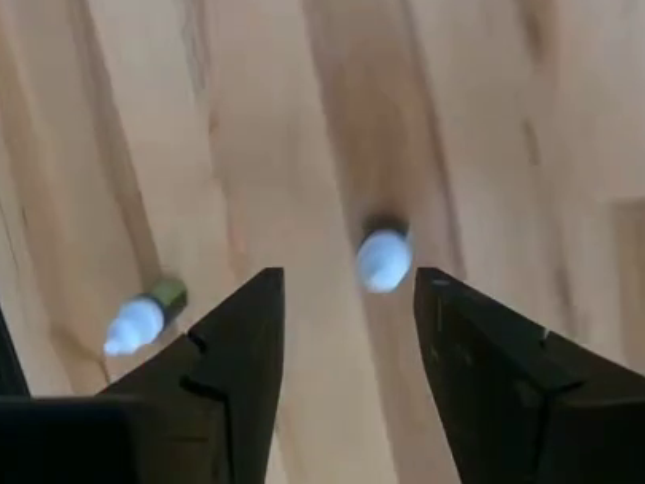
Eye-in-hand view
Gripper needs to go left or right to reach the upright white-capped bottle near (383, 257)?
Right!
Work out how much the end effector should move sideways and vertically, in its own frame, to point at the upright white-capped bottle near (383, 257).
Right 1.6 centimetres, down 3.0 centimetres.
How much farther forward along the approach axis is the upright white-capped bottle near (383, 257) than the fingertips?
Approximately 7.3 centimetres.
